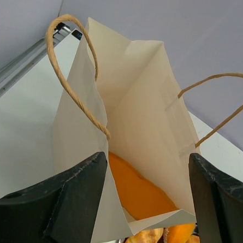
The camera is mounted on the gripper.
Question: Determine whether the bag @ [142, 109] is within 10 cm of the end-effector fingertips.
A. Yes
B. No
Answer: B

